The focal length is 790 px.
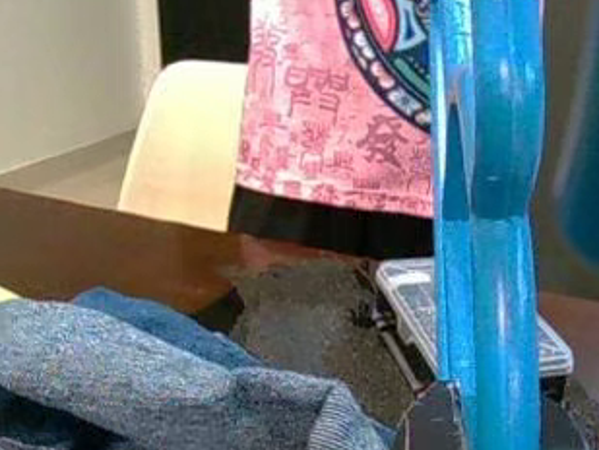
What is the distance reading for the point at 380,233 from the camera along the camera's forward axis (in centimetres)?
82.4

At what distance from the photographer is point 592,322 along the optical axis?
60.8 centimetres

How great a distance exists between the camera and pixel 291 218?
0.830 metres

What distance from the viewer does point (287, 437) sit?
0.161 metres

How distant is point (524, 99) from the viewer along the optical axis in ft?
0.244

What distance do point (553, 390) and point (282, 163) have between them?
436 millimetres

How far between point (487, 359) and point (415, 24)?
723 mm

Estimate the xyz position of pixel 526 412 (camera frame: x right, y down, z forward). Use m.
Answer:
(0.022, 0.018, 0.073)

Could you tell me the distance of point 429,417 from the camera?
0.091 meters

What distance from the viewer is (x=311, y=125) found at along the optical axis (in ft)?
2.644

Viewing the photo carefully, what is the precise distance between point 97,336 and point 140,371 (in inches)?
0.73

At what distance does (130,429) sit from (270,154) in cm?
66.5

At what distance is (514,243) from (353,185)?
722 mm

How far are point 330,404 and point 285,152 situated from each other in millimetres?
675

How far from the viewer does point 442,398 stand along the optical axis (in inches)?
3.83

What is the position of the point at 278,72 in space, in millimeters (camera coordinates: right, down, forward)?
(-19, -152, 823)

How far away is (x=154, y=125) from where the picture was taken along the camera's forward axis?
130.5 cm

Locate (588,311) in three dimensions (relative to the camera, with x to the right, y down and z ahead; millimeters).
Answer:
(239, 71, 627)
